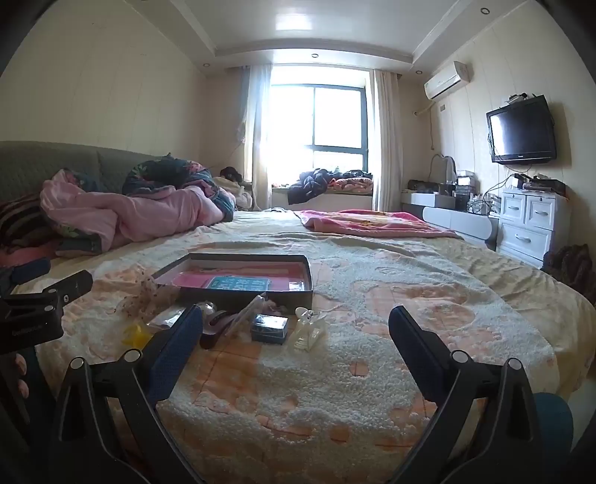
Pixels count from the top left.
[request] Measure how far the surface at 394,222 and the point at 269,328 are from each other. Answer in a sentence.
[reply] The vector from the surface at 394,222 to the point at 269,328 has a length of 119.7 centimetres.
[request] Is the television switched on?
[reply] No, its screen is dark.
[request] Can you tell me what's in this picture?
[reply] A bedroom seen from across a big bed, with a shallow dark-rimmed box and small items on the bedding, rumpled blankets to the left, a bright window at the back, and black gripper jaws in the foreground.
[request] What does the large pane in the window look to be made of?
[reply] Glass
